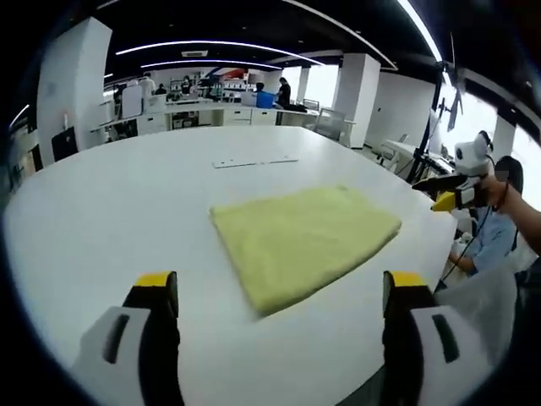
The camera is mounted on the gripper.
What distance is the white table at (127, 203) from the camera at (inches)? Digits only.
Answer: 11.9
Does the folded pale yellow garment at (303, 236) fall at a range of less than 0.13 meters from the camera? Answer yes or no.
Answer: No.
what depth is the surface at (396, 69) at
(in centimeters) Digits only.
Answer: 307.0
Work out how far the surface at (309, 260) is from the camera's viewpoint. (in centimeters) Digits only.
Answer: 26.2
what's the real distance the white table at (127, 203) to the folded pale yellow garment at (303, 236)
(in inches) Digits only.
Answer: 15.7
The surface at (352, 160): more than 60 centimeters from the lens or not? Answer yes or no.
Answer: Yes.
